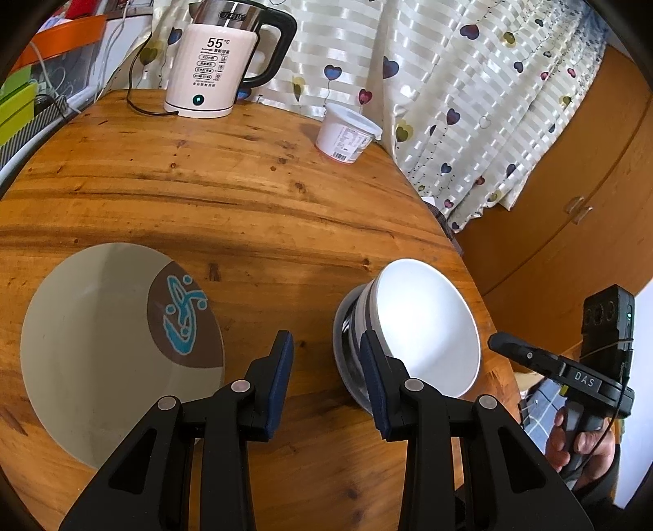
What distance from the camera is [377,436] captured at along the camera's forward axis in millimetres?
176

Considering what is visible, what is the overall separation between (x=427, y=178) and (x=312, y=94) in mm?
583

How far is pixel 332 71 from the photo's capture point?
1.638 ft

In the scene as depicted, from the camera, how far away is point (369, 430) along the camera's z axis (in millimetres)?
177

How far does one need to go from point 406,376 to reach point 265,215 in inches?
9.15

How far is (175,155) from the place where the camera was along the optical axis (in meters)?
0.263

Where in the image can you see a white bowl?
(425, 323)

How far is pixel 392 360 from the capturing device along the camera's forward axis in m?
0.096

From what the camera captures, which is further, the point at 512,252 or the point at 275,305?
the point at 512,252

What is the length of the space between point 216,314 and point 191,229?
0.092 metres

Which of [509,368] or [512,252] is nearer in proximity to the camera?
[509,368]

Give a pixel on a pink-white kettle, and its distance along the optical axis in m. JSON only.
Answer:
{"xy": [216, 70], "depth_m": 0.284}

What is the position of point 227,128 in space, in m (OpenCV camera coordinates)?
(-0.168, -0.252, 0.359)

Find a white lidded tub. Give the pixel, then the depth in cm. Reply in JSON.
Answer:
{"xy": [347, 137], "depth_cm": 40.0}

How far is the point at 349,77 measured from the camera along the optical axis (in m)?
0.522

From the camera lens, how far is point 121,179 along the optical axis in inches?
7.94

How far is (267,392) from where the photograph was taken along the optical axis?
0.077 meters

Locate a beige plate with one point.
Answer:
(94,347)

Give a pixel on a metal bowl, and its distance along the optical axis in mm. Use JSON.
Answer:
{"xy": [347, 364], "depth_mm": 161}

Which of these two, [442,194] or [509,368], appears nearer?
[509,368]

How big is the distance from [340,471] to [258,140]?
0.453 m

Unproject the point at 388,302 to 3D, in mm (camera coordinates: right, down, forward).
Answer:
(47, 21, 179)

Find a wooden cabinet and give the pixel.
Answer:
[571,204]
